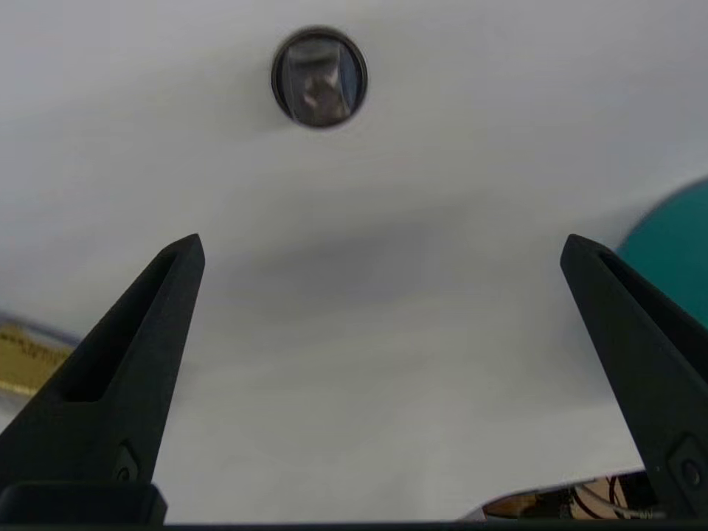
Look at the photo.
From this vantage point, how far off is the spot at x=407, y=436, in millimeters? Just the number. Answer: 259
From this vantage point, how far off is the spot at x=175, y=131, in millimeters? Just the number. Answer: 184
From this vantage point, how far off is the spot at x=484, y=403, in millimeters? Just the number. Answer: 249
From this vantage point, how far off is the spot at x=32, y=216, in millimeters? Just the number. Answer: 198
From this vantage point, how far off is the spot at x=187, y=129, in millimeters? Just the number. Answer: 183
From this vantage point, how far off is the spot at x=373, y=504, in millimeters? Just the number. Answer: 285
